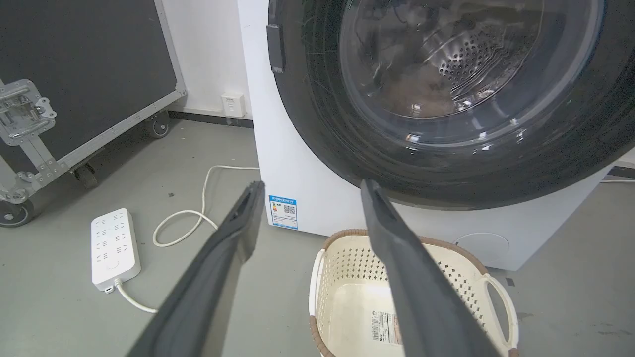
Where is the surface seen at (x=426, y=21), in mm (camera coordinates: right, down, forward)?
(159, -219, 344)

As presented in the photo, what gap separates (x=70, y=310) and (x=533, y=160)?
924 mm

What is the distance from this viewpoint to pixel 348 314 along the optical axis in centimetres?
50.1

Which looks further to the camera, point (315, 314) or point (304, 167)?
point (304, 167)

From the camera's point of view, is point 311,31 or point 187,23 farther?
point 187,23

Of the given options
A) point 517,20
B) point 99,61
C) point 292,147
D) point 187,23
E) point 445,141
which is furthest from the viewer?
point 187,23

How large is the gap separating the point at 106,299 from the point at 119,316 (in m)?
0.064

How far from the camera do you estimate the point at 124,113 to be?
84.3 cm

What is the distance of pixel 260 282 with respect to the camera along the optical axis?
0.559 metres

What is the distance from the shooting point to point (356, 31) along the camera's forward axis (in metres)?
0.359

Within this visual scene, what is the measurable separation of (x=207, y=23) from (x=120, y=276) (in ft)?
2.984

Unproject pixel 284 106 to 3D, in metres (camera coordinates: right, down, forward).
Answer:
(-0.057, -0.117, 0.429)

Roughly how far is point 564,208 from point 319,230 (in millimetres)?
493

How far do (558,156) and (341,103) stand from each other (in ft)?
1.039

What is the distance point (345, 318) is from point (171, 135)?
107.7 cm

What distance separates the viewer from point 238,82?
3.446 feet

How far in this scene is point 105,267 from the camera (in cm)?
55.5

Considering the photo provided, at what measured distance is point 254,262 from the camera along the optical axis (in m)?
0.599

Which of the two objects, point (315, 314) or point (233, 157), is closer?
point (315, 314)

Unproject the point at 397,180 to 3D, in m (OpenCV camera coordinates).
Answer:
(0.139, 0.015, 0.418)

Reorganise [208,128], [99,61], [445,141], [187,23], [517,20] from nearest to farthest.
[517,20] < [445,141] < [99,61] < [187,23] < [208,128]

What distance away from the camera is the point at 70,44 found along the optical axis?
2.100ft

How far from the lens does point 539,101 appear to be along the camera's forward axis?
13.08 inches
